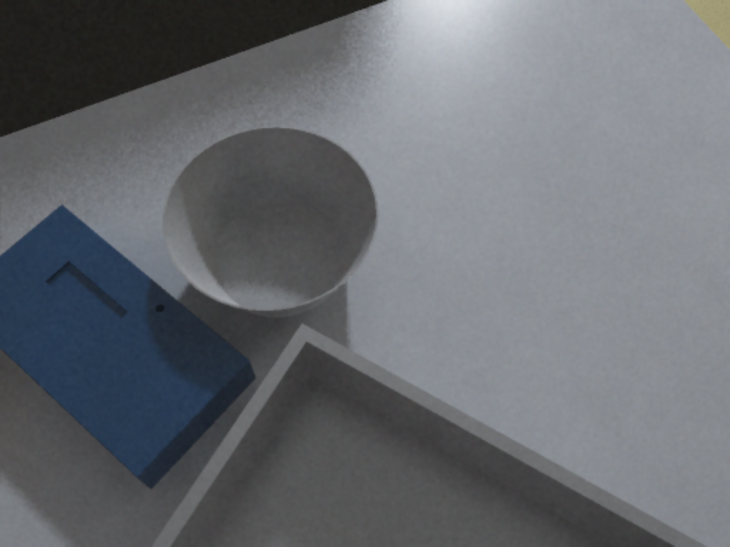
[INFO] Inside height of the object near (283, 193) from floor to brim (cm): 6
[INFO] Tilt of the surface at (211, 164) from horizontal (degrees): 71
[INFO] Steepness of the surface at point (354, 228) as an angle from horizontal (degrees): 70
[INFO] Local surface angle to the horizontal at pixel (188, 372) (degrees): 0
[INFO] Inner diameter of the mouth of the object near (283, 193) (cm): 13
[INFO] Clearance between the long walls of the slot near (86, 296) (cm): 2
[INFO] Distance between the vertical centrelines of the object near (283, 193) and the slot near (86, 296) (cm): 12
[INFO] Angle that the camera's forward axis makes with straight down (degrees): 27
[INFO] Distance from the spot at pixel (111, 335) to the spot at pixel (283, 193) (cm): 15
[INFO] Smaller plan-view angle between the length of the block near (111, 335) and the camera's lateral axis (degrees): 40
